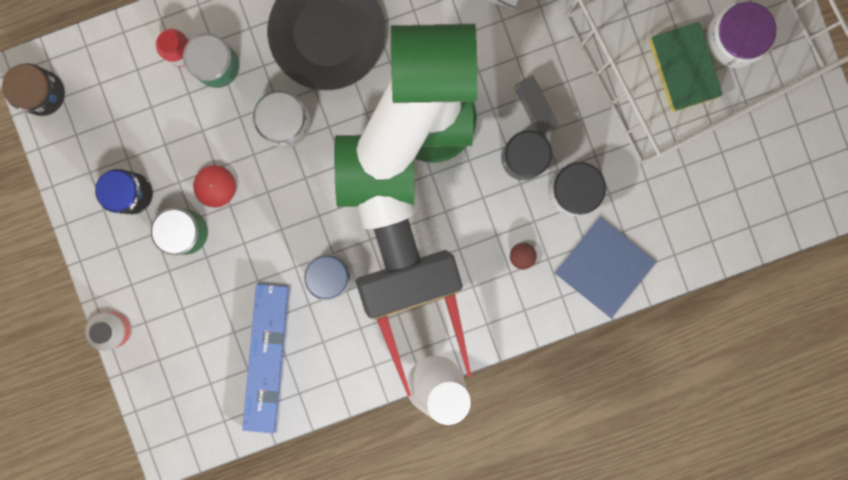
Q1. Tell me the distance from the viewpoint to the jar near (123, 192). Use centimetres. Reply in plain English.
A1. Maybe 235 centimeters.

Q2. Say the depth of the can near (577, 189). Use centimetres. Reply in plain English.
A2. Around 238 centimeters.

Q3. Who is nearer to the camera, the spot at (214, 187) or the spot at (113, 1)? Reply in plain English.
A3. Going with the spot at (214, 187).

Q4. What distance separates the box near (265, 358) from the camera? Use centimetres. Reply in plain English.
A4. Looks like 246 centimeters.

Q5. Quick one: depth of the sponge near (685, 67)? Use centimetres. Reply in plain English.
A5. 246 centimeters.

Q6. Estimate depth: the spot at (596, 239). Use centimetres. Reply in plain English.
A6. 249 centimeters.

